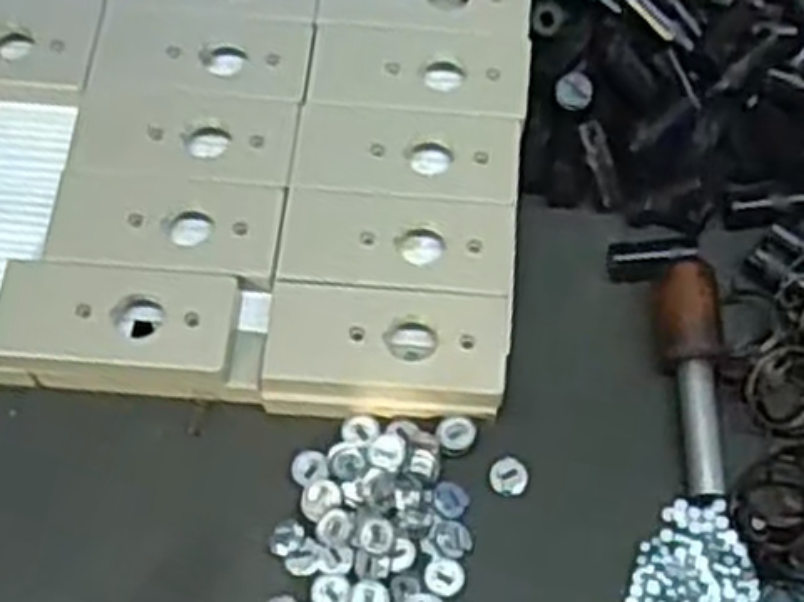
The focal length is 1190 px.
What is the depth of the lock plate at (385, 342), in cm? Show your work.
Opposite edges: (263, 349), (507, 365)
Actual size ≈ 9.6 cm
Apparent size = √((507 - 263)² + (365 - 349)²) = 245 px
Distance from the camera = focal length × actual size / apparent size = 1190 × 9.6 / 245 = 46.6 cm
